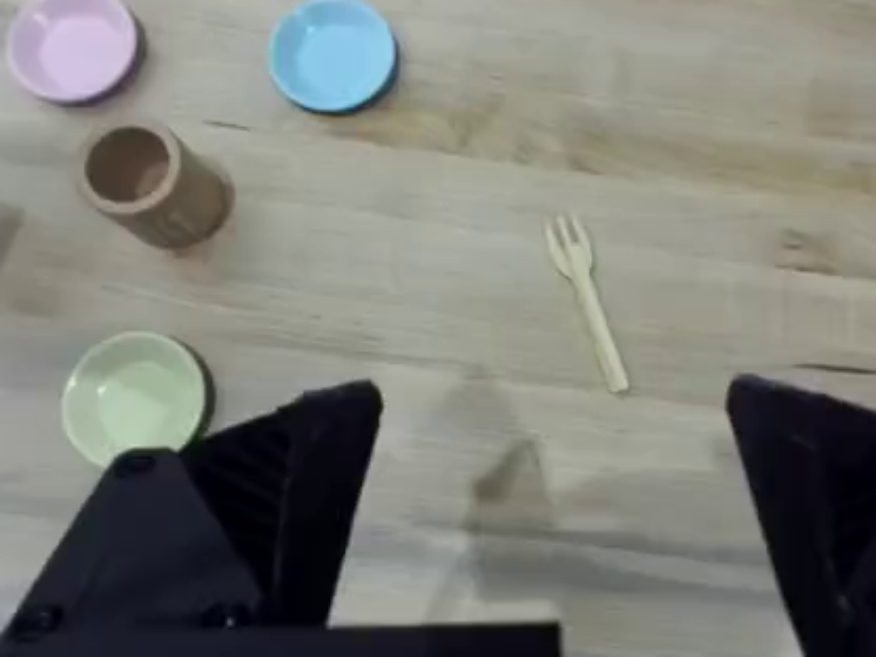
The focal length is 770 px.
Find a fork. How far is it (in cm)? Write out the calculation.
Position in the image: (584, 302)
Opposite edges: (556, 215), (631, 387)
Size in the image = sqrt((631 - 556)**2 + (387 - 215)**2) = 188 px
Real size ~ 11.5 cm
Distance = focal length * real size / size in the image = 770 * 11.5 / 188 = 47.1 cm
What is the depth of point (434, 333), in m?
0.460
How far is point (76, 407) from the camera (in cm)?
43.7
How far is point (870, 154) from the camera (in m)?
0.492
